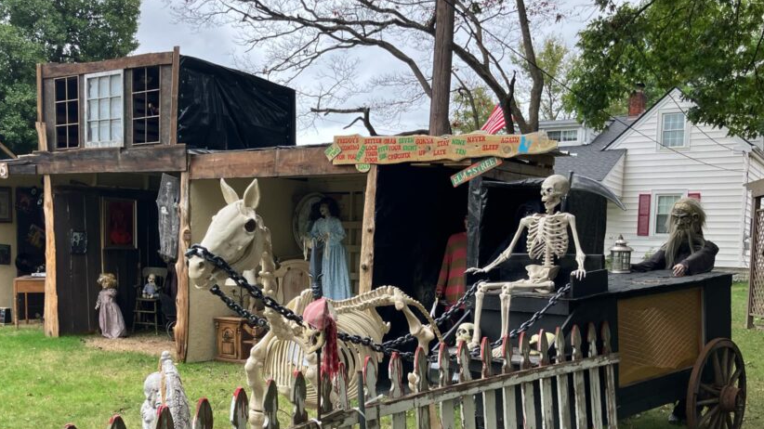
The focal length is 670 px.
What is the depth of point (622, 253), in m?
6.62
